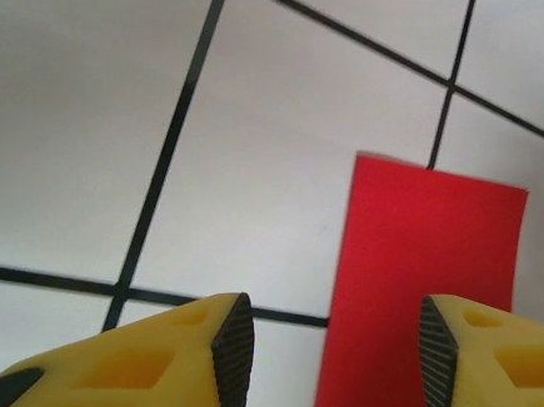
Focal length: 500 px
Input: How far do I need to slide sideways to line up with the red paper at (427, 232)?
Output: Right 3.7cm
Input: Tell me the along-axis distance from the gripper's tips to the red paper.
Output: Approximately 9.0cm
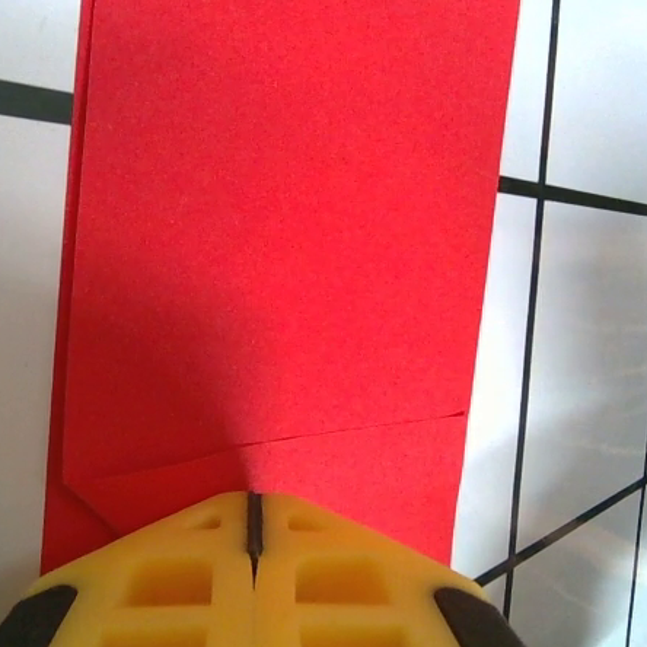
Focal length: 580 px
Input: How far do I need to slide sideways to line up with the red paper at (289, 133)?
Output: Right 0.5cm
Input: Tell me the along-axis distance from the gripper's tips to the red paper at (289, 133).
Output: Approximately 2.8cm
